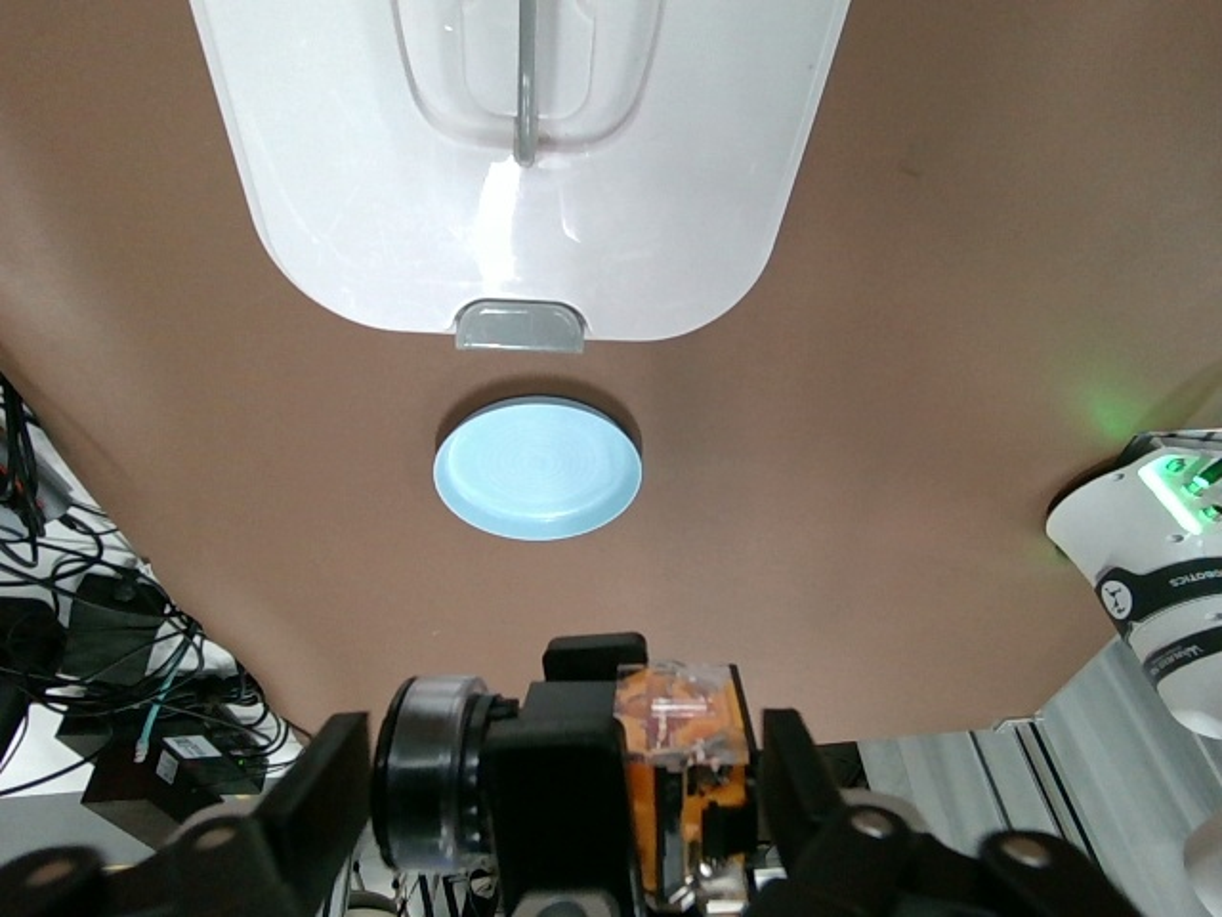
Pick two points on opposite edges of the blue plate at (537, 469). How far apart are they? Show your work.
True span ~ 18.5 cm
Edges: (434, 469), (640, 469)
Apparent span = 640 - 434 = 206 px
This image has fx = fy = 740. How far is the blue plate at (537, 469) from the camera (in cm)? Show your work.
Depth = focal length * true span / apparent span = 740 * 18.5 / 206 = 66.5 cm
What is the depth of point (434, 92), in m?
0.287
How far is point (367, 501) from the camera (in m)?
0.704
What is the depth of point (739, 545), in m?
0.804
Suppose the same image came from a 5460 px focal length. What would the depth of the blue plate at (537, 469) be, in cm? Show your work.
Depth = focal length * true span / apparent span = 5460 * 18.5 / 206 = 490.3 cm
